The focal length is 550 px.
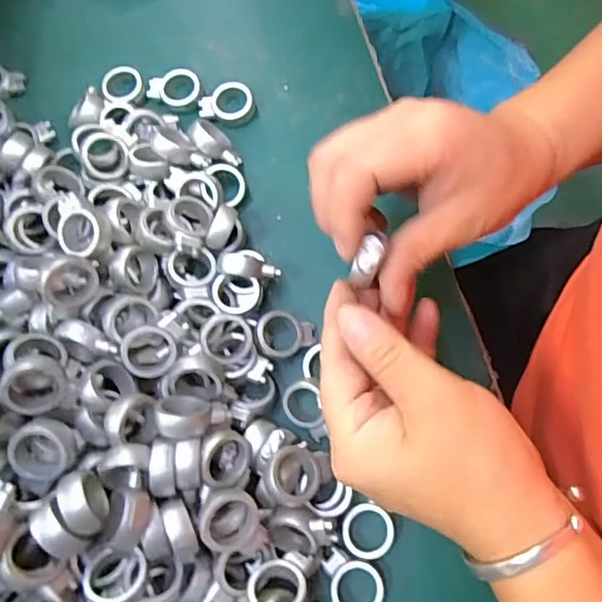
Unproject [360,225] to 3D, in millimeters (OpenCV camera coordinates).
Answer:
(25, -31, 225)

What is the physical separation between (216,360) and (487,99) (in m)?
0.353

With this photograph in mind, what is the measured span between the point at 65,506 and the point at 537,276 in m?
0.325

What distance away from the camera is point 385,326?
0.222 metres

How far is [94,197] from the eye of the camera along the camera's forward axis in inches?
12.76

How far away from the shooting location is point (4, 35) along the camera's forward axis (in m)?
0.398

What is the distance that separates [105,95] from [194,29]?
7.6 cm

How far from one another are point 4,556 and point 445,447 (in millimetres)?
184

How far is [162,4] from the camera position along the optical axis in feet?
1.268

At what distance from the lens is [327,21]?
0.368m

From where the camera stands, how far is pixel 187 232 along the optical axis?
30.1cm

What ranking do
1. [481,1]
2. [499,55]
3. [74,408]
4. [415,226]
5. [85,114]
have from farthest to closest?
[481,1], [499,55], [85,114], [74,408], [415,226]

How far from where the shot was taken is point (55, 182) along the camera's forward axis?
0.339 meters

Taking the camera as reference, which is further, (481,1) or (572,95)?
(481,1)

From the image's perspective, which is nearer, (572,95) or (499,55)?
(572,95)

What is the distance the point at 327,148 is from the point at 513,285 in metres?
0.221

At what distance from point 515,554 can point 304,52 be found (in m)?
0.320

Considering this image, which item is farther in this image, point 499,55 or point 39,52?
point 499,55

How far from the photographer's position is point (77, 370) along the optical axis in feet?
0.930

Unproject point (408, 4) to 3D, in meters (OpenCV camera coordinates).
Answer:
(0.087, -0.236, 0.429)

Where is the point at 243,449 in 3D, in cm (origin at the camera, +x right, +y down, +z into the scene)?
(-2.6, 7.2, 27.4)

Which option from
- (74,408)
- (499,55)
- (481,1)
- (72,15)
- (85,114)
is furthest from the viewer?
(481,1)

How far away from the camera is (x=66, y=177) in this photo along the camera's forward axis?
33.9 cm
